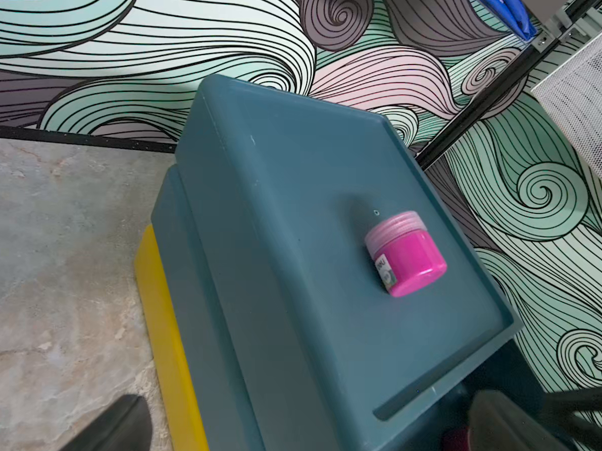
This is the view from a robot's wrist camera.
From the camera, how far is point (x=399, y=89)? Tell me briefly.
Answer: Roughly 62.0 cm.
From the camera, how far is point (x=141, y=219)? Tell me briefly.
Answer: Roughly 40.0 cm.
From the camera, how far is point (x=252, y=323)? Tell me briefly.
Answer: Roughly 19.2 cm.
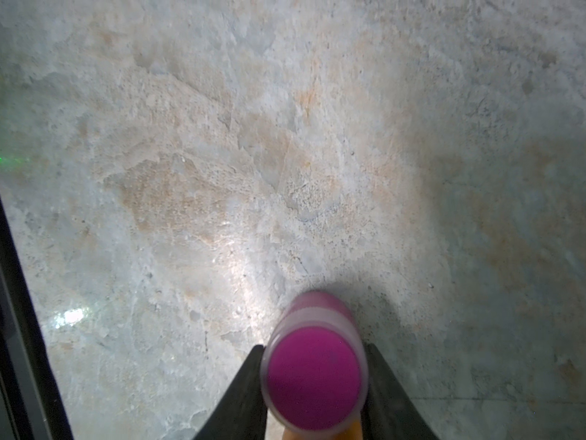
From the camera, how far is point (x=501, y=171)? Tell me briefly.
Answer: Roughly 10.0 cm.
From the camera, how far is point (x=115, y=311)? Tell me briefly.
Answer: Roughly 12.6 cm.
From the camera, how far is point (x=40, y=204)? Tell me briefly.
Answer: Roughly 13.3 cm.
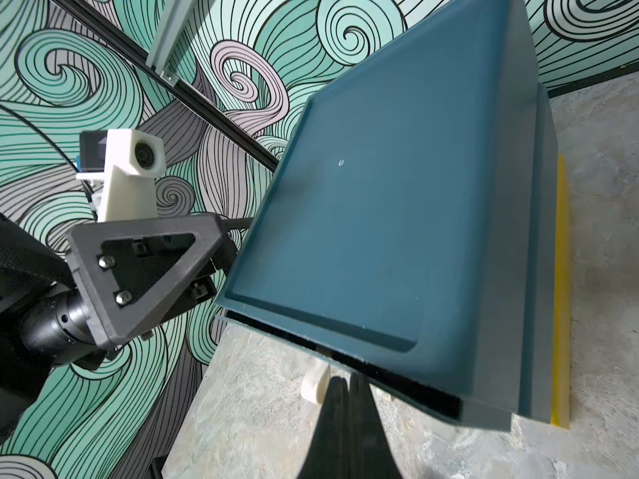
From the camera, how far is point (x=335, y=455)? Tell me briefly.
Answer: Roughly 6.5 cm.
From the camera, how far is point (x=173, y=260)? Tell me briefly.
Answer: Roughly 18.7 cm.
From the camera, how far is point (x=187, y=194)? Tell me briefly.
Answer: Roughly 70.9 cm.
